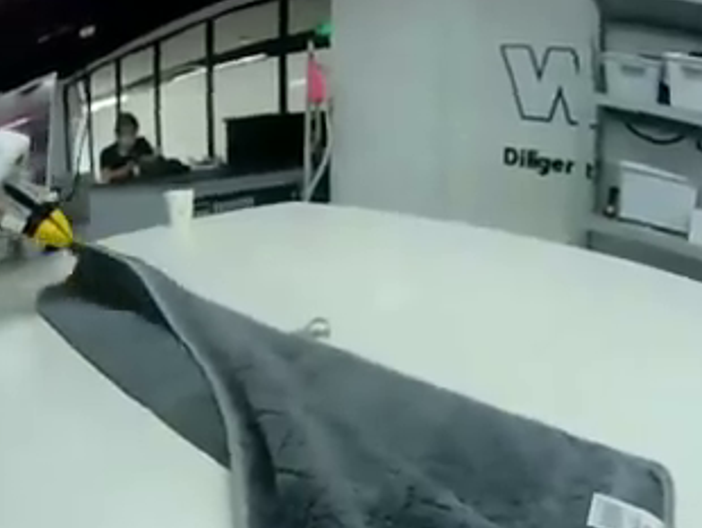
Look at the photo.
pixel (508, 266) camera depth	816 millimetres.
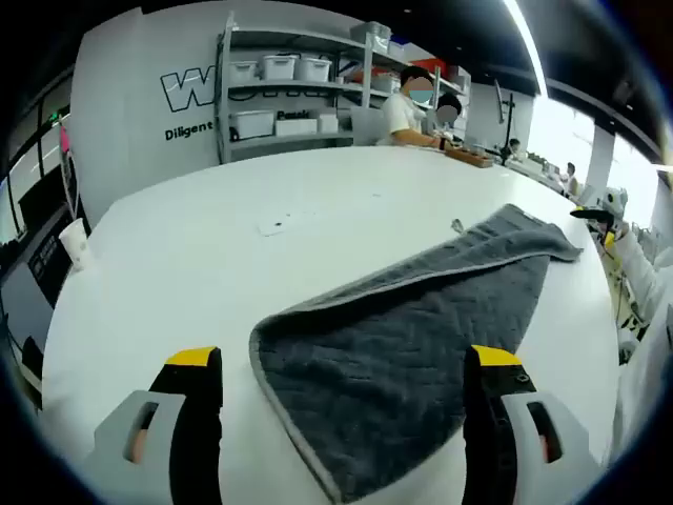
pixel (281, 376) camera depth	142 millimetres.
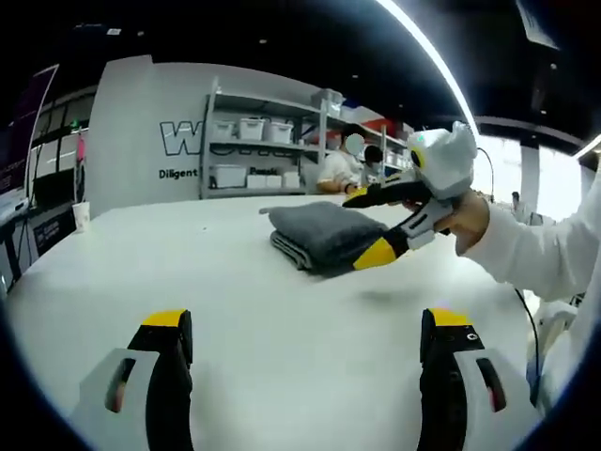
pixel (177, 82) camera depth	1744 millimetres.
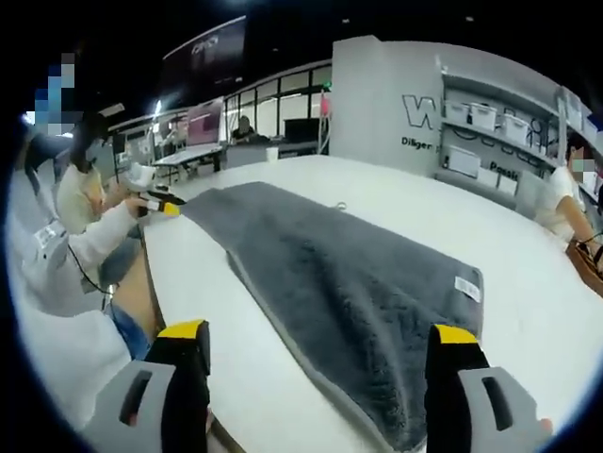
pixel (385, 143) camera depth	2520 millimetres.
